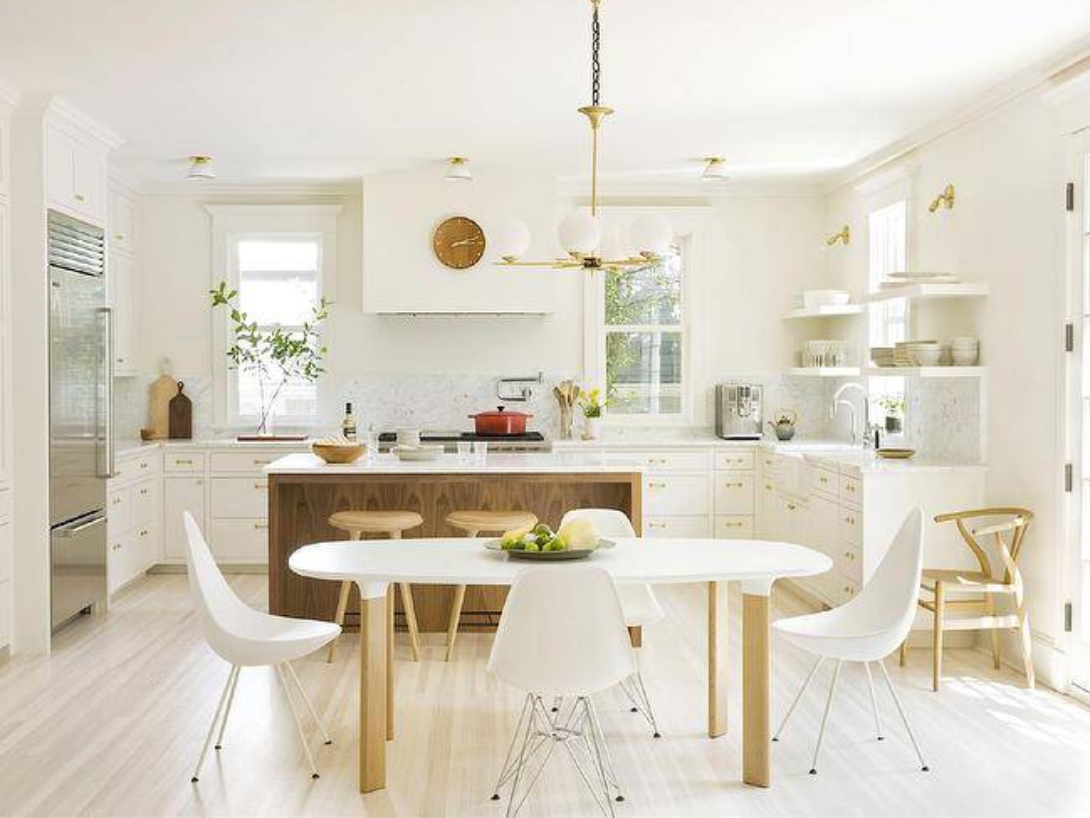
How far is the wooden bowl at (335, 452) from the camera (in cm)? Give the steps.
Edges: (311, 450), (365, 451)
Real span: about 26.9 cm
Span in the image = sqrt((365 - 311)^2 + (451 - 450)^2) = 54 px
Focal length: about 1060 px
Distance = focal length * real span / span in the image = 1060 * 26.9 / 54 = 528.0 cm
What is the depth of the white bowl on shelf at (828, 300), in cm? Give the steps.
Edges: (801, 300), (849, 295)
Real span: about 31.4 cm
Span in the image = sqrt((849 - 801)^2 + (300 - 295)^2) = 48 px
Distance = focal length * real span / span in the image = 1060 * 31.4 / 48 = 693.4 cm
